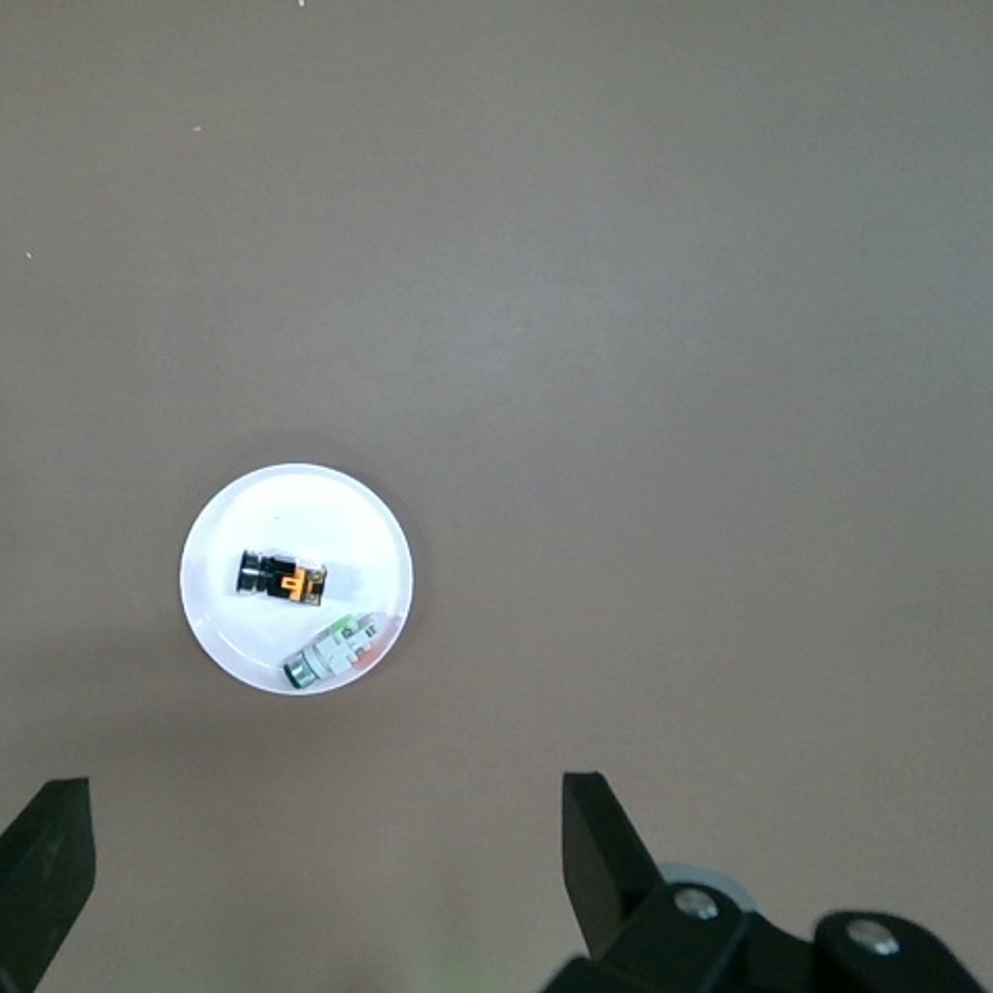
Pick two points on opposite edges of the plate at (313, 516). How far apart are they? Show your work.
Physical size ~ 18.6 cm
Opposite edges: (181, 579), (412, 579)
Size in the image = 412 - 181 = 231 px
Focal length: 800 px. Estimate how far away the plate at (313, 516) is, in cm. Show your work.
Depth = focal length * physical size / size in the image = 800 * 18.6 / 231 = 64.4 cm
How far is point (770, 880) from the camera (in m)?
0.676
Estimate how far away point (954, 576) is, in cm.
66.5
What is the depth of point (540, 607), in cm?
65.9
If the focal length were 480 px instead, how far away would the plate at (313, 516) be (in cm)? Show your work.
Depth = focal length * physical size / size in the image = 480 * 18.6 / 231 = 38.6 cm
